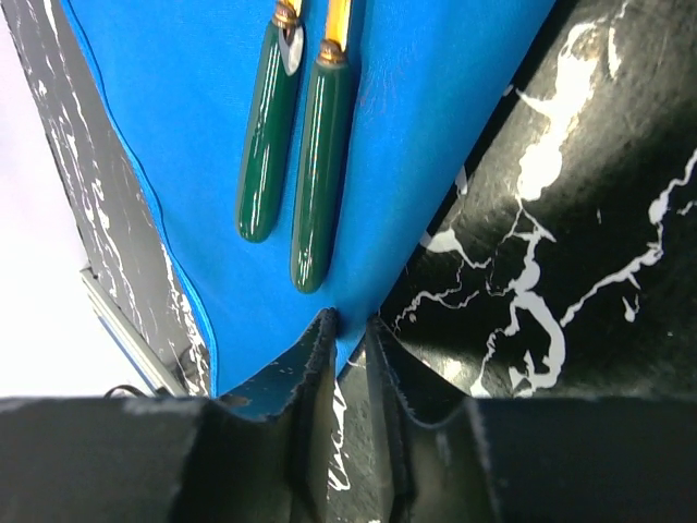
Estimate the true distance between the surface at column 137, row 508 and the gold-and-green utensils @ column 318, row 163. No need to be exact. Say it as you would aloud.
Ten centimetres.
Which is the closer of the two, the surface at column 19, row 250 or the gold-and-green utensils @ column 318, row 163?
The gold-and-green utensils @ column 318, row 163.
does the camera sit more than 69 centimetres from the surface at column 23, row 304
Yes or no?
No.
Figure out whether the surface at column 416, row 132 or the surface at column 648, row 44 is nearer the camera.
The surface at column 648, row 44.
Can you estimate how far the surface at column 431, row 244 is from the surface at column 86, row 298? No need to be exact. Say it as you would aloud.
Sixty-one centimetres.
which one closer to camera, the surface at column 86, row 298 or the surface at column 431, row 244?
The surface at column 431, row 244.
Checking: how far is the surface at column 137, row 508 from my camera right now? No need to be exact. Say it as you would aloud.
Three centimetres.
